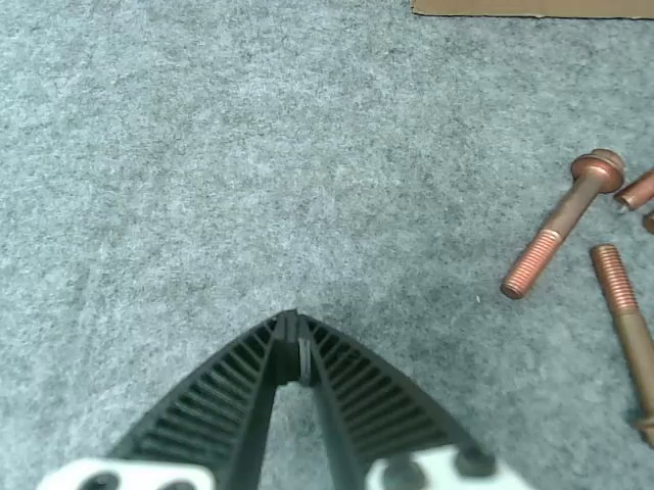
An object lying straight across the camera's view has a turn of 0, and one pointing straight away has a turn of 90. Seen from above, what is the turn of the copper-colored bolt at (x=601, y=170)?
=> 45°
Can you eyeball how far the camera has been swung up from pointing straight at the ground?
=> 23°
